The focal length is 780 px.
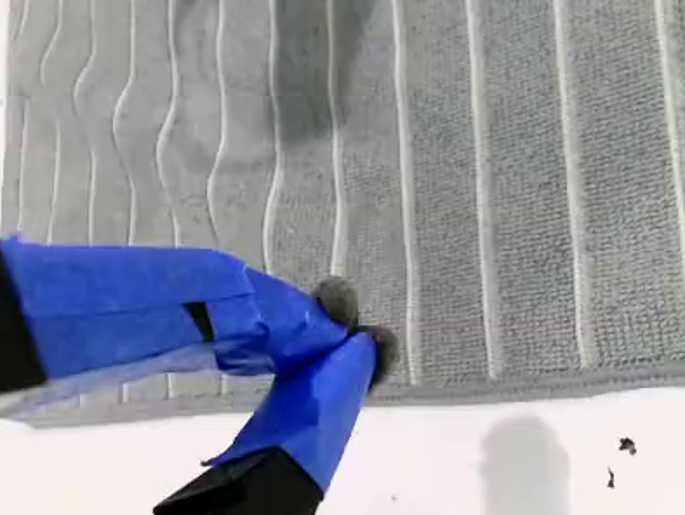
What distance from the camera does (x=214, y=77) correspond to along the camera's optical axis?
0.911 ft

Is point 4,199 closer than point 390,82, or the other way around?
point 390,82

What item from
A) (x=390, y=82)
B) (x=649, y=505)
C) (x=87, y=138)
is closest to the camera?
(x=649, y=505)

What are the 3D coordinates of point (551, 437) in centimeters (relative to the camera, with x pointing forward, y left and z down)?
(17.5, -4.8, 4.1)

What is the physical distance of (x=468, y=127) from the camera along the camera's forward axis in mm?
205

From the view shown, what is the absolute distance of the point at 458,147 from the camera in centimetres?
20.5

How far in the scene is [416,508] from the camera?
0.194 metres

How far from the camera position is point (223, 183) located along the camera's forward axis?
26.6 centimetres

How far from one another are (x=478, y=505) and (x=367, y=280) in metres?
0.067

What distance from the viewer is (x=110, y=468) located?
26.7 centimetres

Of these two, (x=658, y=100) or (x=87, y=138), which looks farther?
(x=87, y=138)

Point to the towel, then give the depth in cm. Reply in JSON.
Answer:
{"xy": [466, 107], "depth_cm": 20.6}

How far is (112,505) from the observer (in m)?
0.264

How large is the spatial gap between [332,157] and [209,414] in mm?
86

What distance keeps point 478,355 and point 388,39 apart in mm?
98

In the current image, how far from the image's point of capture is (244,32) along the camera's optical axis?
27.1cm

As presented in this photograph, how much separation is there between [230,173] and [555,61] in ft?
0.383

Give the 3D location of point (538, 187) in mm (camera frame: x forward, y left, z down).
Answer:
(188, -48, -17)
